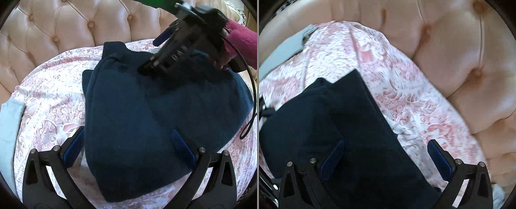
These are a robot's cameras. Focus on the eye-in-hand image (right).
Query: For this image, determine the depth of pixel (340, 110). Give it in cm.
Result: 12.8 cm
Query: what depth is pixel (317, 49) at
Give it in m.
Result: 0.162 m
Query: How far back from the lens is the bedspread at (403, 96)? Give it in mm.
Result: 165 mm
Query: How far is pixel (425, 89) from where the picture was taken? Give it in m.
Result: 0.185 m
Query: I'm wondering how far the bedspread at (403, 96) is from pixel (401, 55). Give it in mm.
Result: 103 mm
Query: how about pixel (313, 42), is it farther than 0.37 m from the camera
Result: no
